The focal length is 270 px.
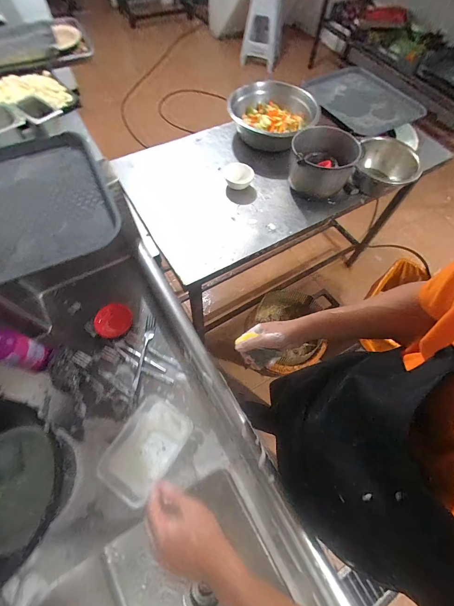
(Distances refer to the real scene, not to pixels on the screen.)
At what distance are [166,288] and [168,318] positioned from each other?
0.076 metres

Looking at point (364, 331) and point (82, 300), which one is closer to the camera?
point (364, 331)

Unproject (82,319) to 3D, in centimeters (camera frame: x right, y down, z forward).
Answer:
(-38.4, 4.3, 72.2)

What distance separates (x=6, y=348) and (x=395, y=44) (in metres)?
2.610

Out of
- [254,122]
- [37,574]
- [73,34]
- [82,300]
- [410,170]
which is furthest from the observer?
[73,34]

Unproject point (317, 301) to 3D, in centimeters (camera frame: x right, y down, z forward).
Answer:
(39.6, -0.4, 119.8)

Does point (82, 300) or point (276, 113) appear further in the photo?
point (276, 113)

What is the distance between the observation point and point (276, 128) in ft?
3.346

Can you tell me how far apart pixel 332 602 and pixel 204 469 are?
28.3 centimetres

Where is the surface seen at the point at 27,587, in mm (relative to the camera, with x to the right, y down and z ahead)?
(-343, 490, 467)

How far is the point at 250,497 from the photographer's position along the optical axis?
54.1cm

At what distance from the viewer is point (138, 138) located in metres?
2.195

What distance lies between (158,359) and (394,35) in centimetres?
256.7

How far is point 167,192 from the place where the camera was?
1.066 meters

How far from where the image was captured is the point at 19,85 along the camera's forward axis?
1097 millimetres

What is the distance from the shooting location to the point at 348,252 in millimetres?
1611

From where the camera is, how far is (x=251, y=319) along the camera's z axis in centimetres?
132.1

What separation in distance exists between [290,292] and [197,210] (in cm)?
54.9

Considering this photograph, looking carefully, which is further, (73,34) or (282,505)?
(73,34)

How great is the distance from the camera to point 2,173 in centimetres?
51.8

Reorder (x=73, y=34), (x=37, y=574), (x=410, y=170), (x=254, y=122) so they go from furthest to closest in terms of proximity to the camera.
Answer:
(x=73, y=34), (x=254, y=122), (x=410, y=170), (x=37, y=574)

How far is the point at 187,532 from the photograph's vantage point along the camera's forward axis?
14.66 inches

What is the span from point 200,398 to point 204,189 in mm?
797
